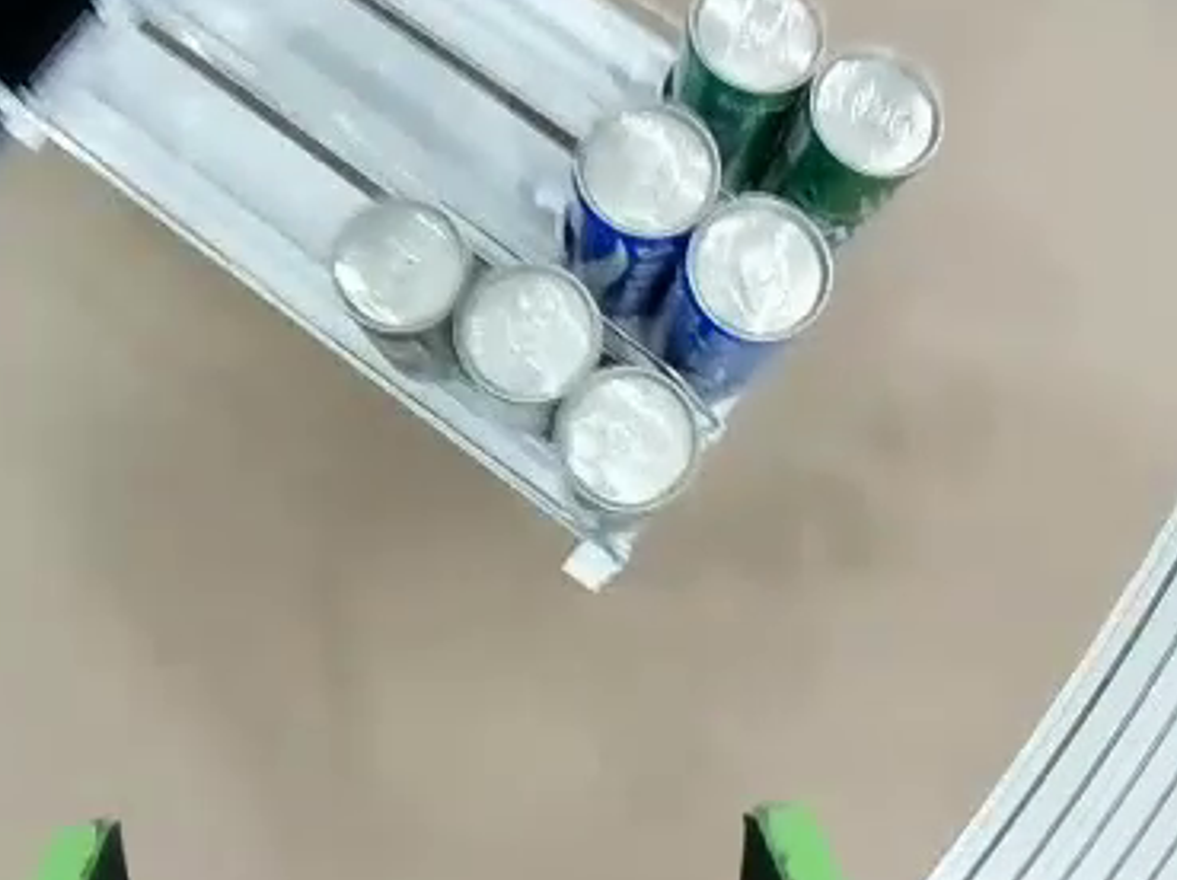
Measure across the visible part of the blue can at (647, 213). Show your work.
Real span ≈ 4.6 cm
Opposite edges: (576, 176), (691, 237)
Apparent span = sqrt((691 - 576)^2 + (237 - 176)^2) = 130 px
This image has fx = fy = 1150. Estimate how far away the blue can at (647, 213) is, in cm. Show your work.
Distance from the camera = focal length * real span / apparent span = 1150 * 4.6 / 130 = 40.7 cm
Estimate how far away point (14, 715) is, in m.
0.546
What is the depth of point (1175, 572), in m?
0.631
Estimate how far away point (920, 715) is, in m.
0.510
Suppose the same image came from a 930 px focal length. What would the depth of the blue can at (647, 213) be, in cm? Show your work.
Distance from the camera = focal length * real span / apparent span = 930 * 4.6 / 130 = 32.9 cm
